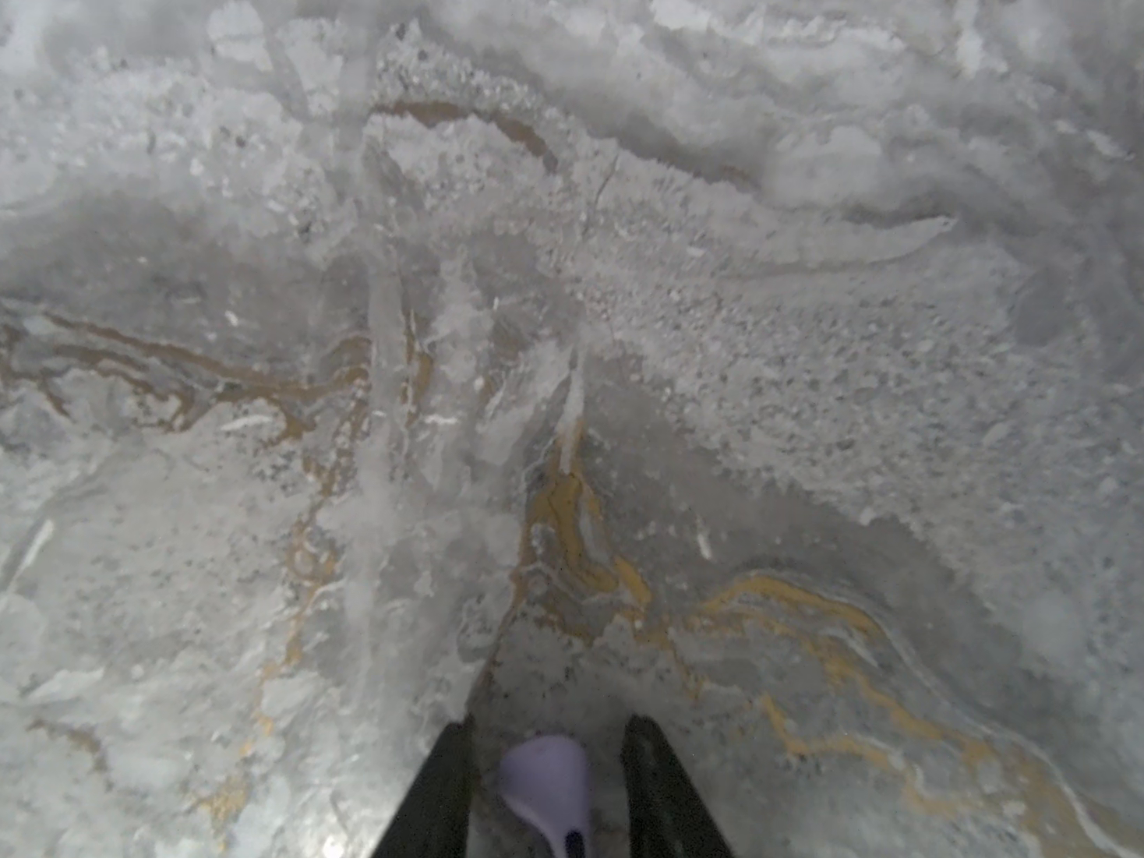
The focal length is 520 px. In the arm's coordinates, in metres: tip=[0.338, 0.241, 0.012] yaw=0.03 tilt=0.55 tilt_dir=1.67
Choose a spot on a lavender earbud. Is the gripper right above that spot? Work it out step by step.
Lavender earbud: pixel (549, 782)
Where the gripper would land: (542, 745)
Offset right in the image ≈ 0.002 m
Offset up in the image ≈ -0.005 m
Image right, in the arm's axes = (cos(yaw), sin(yaw)) = (cos(0.03), sin(0.03)) = (1.000, 0.030)
Image up, in the arm's axes = (-sin(yaw), cos(yaw)) = (-0.030, 1.000)
Move = offset right × image right + offset up × image up = 0.002 × (1.000, 0.030) + (-0.005) × (-0.030, 1.000) = (0.002, -0.005) m
New position = tip + move = (0.338, 0.241) + (0.002, -0.005) = (0.340, 0.236) m
Length of the move = √(0.002² + (-0.005)²) = 0.005 m
Lined up (within 0.02 m)? 0.005 < 0.02, so yes
